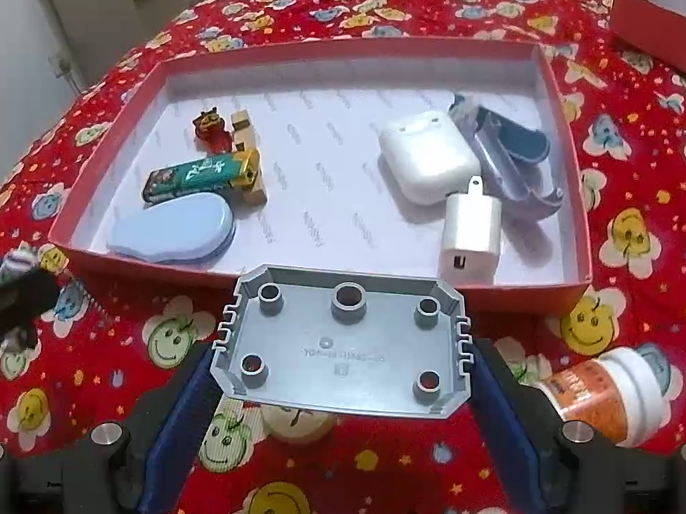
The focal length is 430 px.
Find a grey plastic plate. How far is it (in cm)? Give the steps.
Pixel: (345, 346)
Endpoints: (218, 332), (469, 354)
Size in the image = √((469 - 218)² + (354 - 332)²) = 252 px
Physical size ≈ 6.8 cm
Depth = focal length · physical size / size in the image = 430 · 6.8 / 252 = 11.6 cm
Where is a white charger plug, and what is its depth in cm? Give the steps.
Pixel: (472, 230)
Endpoints: (443, 228), (500, 236)
Size in the image = √((500 - 443)² + (236 - 228)²) = 58 px
Physical size ≈ 2.5 cm
Depth = focal length · physical size / size in the image = 430 · 2.5 / 58 = 18.5 cm
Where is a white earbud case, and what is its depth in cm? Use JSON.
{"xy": [426, 156], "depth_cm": 21.1}
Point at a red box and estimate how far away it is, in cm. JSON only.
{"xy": [580, 233], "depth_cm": 16.8}
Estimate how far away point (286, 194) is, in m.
0.239
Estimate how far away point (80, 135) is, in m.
0.316
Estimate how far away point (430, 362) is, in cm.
11.2
